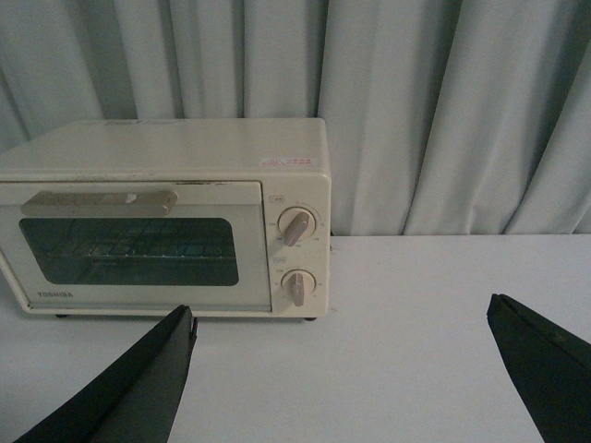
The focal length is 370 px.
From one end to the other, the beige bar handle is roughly 5.3 inches.
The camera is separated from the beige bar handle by 12.8 inches.
